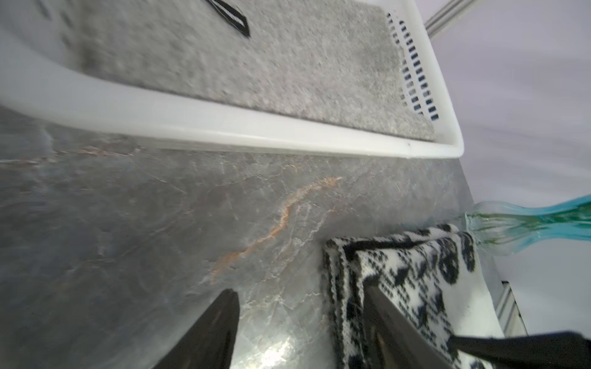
right of the claw: the white perforated basket @ [173, 116]?
Answer:
No
In this picture, how far from the camera is the white perforated basket @ [173, 116]? No need to be exact.
Answer:
Looks like 0.06 metres.
